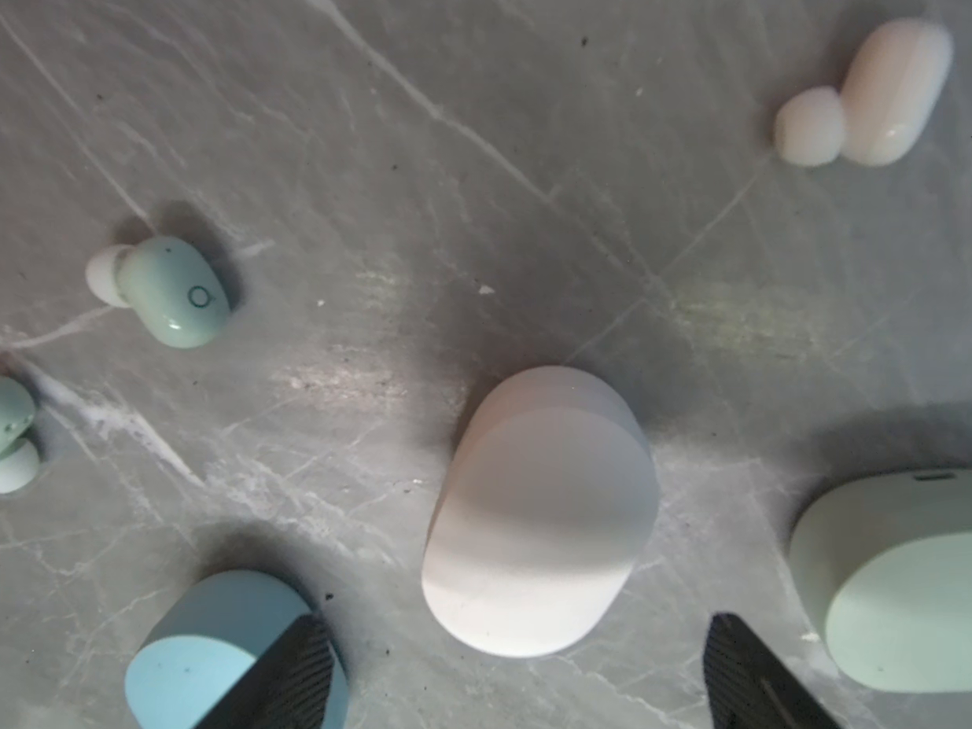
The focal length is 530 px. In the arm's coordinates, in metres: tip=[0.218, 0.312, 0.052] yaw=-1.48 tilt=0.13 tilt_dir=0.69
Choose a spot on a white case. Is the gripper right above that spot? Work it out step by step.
White case: pixel (539, 513)
Where the gripper would land: (513, 609)
Gap right in the image ≈ 0.005 m
Gap up in the image ≈ 0.018 m
Image right, in the arm's axes = (cos(yaw), sin(yaw)) = (cos(-1.48), sin(-1.48)) = (0.091, -0.996)
Image up, in the arm's axes = (-sin(yaw), cos(yaw)) = (0.996, 0.091)
Move = gap right × image right + gap up × image up = 0.005 × (0.091, -0.996) + 0.018 × (0.996, 0.091) = (0.018, -0.003) m
Target = tip + move = (0.218, 0.312) + (0.018, -0.003) = (0.236, 0.309) m
Distance to move = √(0.018² + (-0.003)²) = 0.018 m
Lined up (within 0.02 m)? 0.018 < 0.02, so yes
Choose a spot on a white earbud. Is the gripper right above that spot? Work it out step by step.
White earbud: pixel (866, 96)
Where the gripper would land: (513, 609)
Gap right in the image ≈ 0.058 m
Gap up in the image ≈ 0.085 m
Image right, in the arm's axes = (cos(yaw), sin(yaw)) = (cos(-1.48), sin(-1.48)) = (0.091, -0.996)
Image up, in the arm's axes = (-sin(yaw), cos(yaw)) = (0.996, 0.091)
Move = gap right × image right + gap up × image up = 0.058 × (0.091, -0.996) + 0.085 × (0.996, 0.091) = (0.090, -0.050) m
Target = tip + move = (0.218, 0.312) + (0.090, -0.050) = (0.308, 0.262) m
Distance to move = √(0.090² + (-0.050)²) = 0.103 m
Lined up (within 0.02 m)? 0.103 ≥ 0.02, so no
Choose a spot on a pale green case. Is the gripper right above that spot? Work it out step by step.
Pale green case: pixel (964, 583)
Where the gripper would land: (513, 609)
Gap right in the image ≈ 0.087 m
Gap up in the image ≈ 0.003 m
Image right, in the arm's axes = (cos(yaw), sin(yaw)) = (cos(-1.48), sin(-1.48)) = (0.091, -0.996)
Image up, in the arm's axes = (-sin(yaw), cos(yaw)) = (0.996, 0.091)
Move = gap right × image right + gap up × image up = 0.087 × (0.091, -0.996) + 0.003 × (0.996, 0.091) = (0.011, -0.086) m
Target = tip + move = (0.218, 0.312) + (0.011, -0.086) = (0.229, 0.226) m
Distance to move = √(0.011² + (-0.086)²) = 0.087 m
Lined up (within 0.02 m)? 0.087 ≥ 0.02, so no
